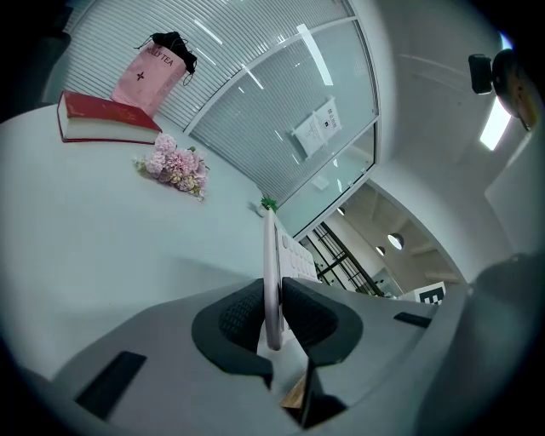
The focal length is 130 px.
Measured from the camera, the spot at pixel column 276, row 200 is 1.42 m away.
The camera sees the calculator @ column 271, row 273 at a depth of 0.10 m.
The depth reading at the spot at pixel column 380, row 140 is 1.42 m.
